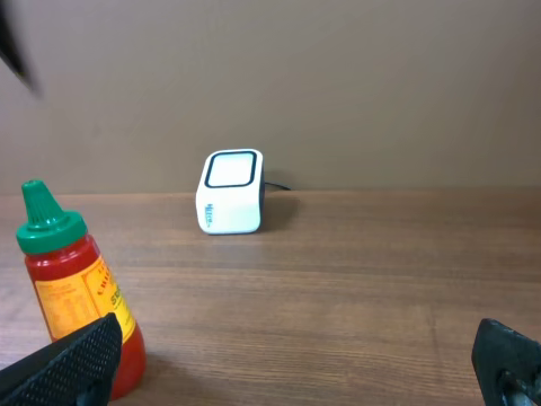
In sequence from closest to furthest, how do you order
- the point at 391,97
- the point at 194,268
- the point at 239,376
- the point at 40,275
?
the point at 40,275, the point at 239,376, the point at 194,268, the point at 391,97

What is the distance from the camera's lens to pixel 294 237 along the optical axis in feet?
1.63

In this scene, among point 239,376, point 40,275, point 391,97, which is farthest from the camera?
point 391,97

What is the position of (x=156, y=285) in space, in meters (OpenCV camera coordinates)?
(-0.132, 0.096, 0.435)

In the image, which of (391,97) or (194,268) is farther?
(391,97)

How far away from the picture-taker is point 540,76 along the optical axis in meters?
0.48

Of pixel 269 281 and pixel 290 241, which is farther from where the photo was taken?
pixel 290 241

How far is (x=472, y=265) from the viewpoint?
397 mm

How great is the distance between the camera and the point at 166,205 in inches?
25.05

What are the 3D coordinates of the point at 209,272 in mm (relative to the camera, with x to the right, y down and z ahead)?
(-73, 83, 446)

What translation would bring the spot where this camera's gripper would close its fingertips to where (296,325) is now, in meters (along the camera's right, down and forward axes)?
(0.019, 0.083, 0.255)

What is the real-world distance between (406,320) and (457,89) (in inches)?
14.04

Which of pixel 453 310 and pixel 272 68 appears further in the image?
pixel 272 68

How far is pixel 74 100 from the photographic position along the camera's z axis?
64.5 cm

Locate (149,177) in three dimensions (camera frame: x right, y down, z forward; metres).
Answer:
(-0.220, -0.046, 0.687)

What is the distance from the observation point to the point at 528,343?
7.3cm

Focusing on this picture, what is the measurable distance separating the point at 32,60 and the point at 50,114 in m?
0.09

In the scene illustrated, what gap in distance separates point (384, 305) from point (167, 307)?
0.23m

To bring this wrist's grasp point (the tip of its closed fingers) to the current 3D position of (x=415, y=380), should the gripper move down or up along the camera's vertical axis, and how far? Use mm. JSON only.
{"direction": "down", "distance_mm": 106}

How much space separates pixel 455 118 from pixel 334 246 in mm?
276

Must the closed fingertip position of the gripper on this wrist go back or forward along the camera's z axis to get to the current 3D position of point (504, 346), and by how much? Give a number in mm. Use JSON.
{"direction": "back", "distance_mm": 17}

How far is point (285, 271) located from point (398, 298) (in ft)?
0.43

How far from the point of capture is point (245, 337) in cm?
34.4

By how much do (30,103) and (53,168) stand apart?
0.12 meters

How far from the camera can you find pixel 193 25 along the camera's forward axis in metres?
0.55

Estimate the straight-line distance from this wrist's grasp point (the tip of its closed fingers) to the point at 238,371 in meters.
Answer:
0.24

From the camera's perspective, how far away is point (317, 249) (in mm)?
464
